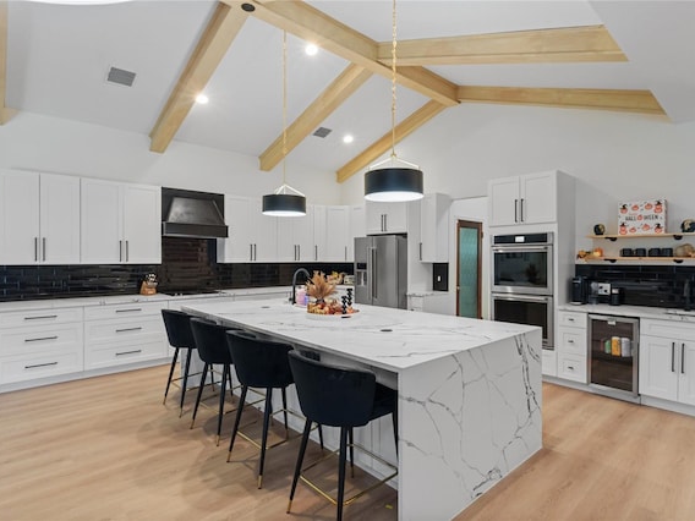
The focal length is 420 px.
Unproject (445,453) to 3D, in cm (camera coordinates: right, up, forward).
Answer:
(54, -106, 226)

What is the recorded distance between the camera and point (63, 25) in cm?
387

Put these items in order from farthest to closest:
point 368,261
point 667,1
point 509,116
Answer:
point 368,261
point 509,116
point 667,1

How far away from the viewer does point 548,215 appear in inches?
176

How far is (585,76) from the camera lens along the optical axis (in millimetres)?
4054

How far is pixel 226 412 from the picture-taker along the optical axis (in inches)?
138

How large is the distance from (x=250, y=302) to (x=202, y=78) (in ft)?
8.25

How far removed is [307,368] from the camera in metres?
2.18

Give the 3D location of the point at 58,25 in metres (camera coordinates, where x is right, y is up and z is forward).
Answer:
(-2.62, 2.13, 3.87)

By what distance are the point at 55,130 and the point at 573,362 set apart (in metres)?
6.48

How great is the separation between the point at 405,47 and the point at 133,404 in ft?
14.7

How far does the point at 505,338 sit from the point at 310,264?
531 centimetres

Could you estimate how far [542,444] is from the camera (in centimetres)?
309

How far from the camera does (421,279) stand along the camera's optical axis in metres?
6.21

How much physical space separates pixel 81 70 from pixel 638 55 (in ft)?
16.6

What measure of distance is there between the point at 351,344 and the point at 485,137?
168 inches

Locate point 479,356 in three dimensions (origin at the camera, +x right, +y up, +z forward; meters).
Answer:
(0.79, -0.58, 2.46)

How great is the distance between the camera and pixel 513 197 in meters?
4.78

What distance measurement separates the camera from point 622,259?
166 inches

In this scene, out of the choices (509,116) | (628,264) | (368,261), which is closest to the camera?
(628,264)

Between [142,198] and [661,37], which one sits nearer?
[661,37]

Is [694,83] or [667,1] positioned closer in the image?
[667,1]

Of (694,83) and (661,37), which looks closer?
(661,37)
